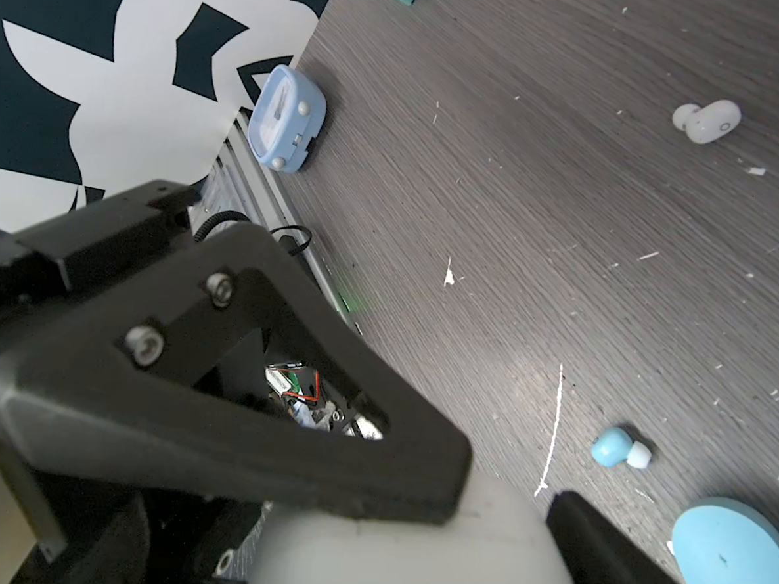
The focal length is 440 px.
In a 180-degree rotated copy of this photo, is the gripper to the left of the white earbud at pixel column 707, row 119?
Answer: no
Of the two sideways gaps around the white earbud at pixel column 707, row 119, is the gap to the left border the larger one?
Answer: yes
